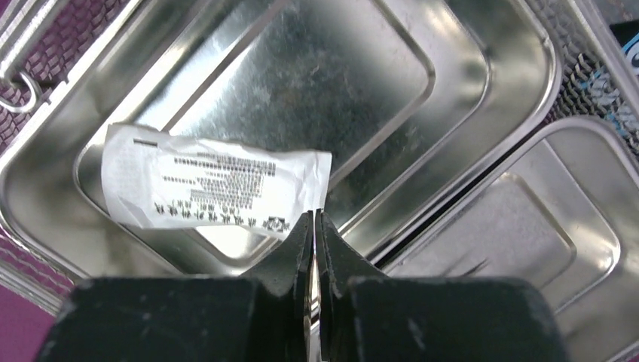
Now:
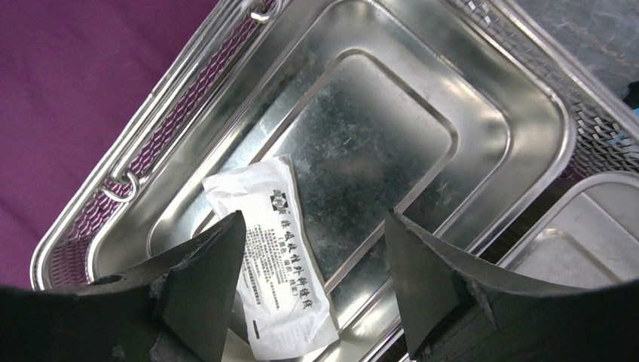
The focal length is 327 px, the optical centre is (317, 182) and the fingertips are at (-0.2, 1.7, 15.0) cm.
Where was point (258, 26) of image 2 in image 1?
out of view
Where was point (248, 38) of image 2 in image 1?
out of view
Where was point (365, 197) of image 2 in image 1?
[329, 135]
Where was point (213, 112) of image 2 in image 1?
[150, 17]
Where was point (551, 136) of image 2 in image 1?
[534, 85]
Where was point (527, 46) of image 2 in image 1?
out of view
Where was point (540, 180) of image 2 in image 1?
[514, 133]
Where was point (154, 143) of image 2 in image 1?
[61, 38]
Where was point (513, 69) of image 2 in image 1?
[512, 6]
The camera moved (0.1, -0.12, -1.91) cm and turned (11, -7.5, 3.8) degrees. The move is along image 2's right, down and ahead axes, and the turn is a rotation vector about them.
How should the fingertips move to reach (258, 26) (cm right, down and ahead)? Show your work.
In image 1: out of view, so can't triangulate
Depth by eye ~ 15.3 cm
Right of the camera = (x - centre x) * depth / focal length = (258 - 317) * 15.3 / 327 = -2.8 cm
Down from the camera = (y - centre y) * depth / focal length = (26 - 182) * 15.3 / 327 = -7.3 cm
From the fingertips = (right, down, depth) - fingertips = (-2.8, -7.3, 15.3) - (-0.2, 1.7, 15.0) = (-2.6, -9.0, 0.3) cm
Would closing now pinch that exact spot? no
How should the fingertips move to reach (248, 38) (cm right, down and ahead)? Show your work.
In image 1: out of view, so can't triangulate
Depth by eye ~ 15.5 cm
Right of the camera = (x - centre x) * depth / focal length = (248 - 317) * 15.5 / 327 = -3.3 cm
Down from the camera = (y - centre y) * depth / focal length = (38 - 182) * 15.5 / 327 = -6.8 cm
From the fingertips = (right, down, depth) - fingertips = (-3.3, -6.8, 15.5) - (-0.2, 1.7, 15.0) = (-3.1, -8.5, 0.5) cm
Would closing now pinch that exact spot? no
